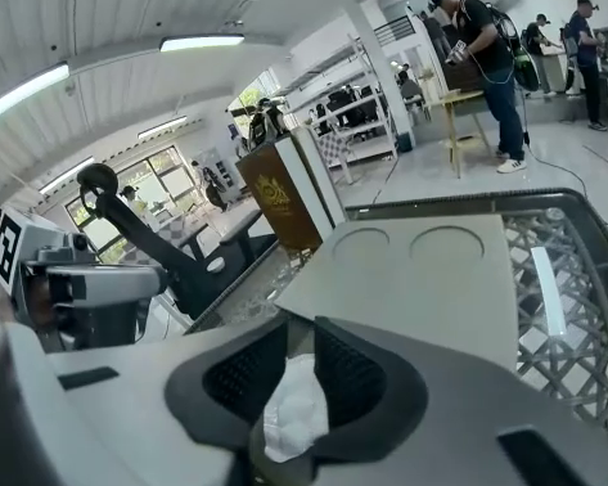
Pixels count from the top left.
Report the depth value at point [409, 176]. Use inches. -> approximately 77.0 inches
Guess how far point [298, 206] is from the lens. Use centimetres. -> approximately 33.1 centimetres
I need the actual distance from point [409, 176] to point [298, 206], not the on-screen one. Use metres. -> approximately 2.130 metres
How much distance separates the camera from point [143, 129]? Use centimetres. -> approximately 300.1 centimetres
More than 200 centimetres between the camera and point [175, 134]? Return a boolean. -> true
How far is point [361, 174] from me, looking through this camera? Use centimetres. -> approximately 265.1 centimetres
